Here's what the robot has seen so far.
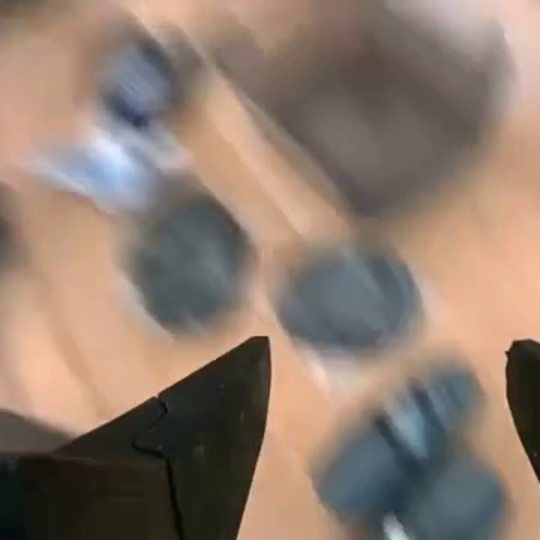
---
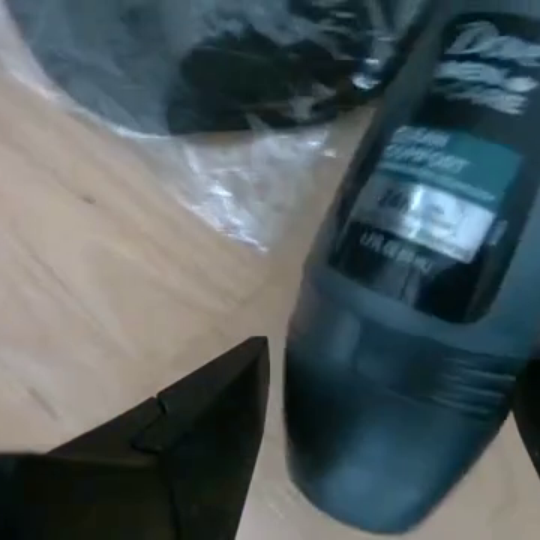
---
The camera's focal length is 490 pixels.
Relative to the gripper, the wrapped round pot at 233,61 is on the left.
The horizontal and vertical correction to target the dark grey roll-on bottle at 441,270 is 0.005 m right and 0.031 m up.
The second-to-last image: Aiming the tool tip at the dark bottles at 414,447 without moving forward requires 0.035 m right and 0.140 m down.
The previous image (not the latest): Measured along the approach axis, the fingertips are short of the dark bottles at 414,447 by 0.134 m.
